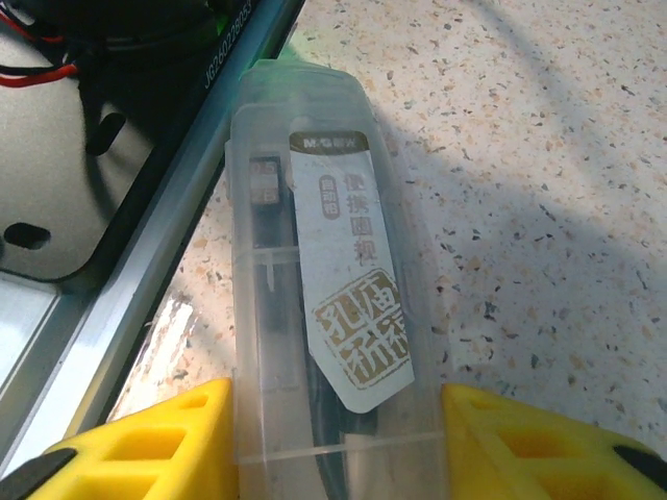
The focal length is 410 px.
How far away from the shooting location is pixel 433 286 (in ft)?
0.38

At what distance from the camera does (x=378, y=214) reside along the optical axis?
0.343ft

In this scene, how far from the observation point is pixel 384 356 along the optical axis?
9.0 centimetres

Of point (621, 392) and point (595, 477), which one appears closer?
point (595, 477)

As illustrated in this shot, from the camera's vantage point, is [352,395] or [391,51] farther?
[391,51]

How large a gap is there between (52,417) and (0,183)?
0.200ft

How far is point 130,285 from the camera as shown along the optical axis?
10.6 cm

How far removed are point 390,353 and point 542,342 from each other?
0.05m

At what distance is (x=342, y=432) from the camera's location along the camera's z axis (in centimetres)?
8.3

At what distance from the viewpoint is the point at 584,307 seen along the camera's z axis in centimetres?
12.0

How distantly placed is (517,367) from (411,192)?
60 millimetres

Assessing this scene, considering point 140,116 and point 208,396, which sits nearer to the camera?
point 208,396

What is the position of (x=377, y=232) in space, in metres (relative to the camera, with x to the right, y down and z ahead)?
(0.011, -0.005, 0.102)

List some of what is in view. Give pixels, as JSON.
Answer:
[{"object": "clear plastic stationery case", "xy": [313, 313]}]

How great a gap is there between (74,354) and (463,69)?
160 millimetres

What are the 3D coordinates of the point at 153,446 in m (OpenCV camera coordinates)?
(-0.033, 0.035, 0.073)

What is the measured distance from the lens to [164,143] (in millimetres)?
117

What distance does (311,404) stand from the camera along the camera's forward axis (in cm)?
8.5
